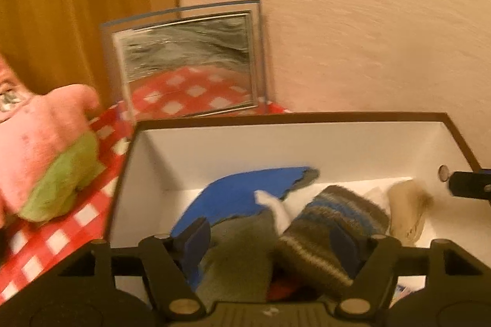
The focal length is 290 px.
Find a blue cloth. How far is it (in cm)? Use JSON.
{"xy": [239, 197], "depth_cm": 30.2}
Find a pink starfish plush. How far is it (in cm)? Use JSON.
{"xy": [25, 143], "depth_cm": 23.3}
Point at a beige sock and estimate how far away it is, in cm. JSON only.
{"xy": [406, 213], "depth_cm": 31.3}
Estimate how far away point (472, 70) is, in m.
0.265
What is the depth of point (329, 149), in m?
0.318
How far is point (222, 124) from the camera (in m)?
0.278
